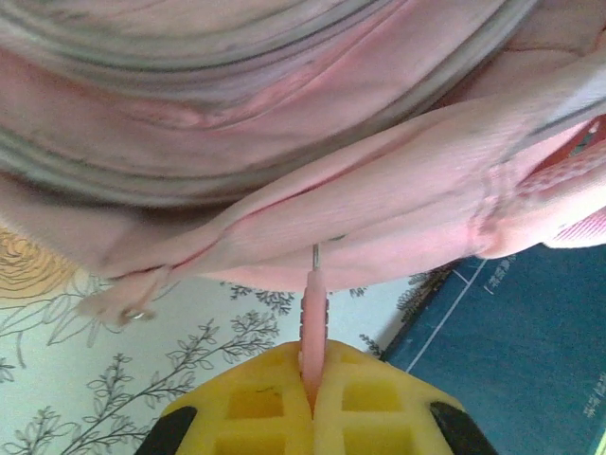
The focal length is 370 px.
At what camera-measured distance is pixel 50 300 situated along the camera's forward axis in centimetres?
12.7

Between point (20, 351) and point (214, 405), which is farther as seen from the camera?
point (20, 351)

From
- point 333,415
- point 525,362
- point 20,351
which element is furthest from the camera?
point 525,362

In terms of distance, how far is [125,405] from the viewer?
0.411 feet

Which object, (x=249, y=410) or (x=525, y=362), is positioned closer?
(x=249, y=410)

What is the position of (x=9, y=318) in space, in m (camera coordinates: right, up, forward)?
(-0.100, -0.030, 0.123)

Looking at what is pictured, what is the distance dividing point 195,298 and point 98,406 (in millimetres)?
47

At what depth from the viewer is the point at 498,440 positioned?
5.52 inches

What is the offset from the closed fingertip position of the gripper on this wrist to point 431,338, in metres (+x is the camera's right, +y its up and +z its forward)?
(0.048, -0.010, 0.054)

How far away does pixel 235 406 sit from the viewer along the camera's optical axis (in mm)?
69

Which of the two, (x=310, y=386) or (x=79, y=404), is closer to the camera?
(x=310, y=386)

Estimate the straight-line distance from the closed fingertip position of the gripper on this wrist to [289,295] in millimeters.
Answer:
55

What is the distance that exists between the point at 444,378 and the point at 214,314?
0.09m

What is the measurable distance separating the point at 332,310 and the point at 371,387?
0.08m

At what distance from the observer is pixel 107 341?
0.13 meters

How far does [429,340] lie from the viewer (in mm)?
147

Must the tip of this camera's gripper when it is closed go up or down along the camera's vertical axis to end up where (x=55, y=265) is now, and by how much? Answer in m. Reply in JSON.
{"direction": "up", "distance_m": 0.021}

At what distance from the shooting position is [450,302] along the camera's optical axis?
15.3 cm

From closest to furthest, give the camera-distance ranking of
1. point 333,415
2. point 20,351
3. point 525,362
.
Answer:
point 333,415, point 20,351, point 525,362

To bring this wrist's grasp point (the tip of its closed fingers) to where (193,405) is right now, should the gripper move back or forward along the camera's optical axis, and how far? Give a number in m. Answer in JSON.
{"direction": "back", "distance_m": 0.029}

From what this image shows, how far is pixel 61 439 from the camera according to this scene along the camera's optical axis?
119 mm

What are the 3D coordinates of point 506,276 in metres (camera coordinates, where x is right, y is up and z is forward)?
(0.088, -0.021, 0.160)

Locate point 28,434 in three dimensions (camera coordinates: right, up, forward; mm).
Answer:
(-89, -66, 117)

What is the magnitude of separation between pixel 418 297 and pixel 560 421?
7.2 cm

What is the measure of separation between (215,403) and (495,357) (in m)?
0.13

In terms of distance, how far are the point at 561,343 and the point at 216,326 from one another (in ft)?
0.47

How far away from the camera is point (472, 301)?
0.15 meters
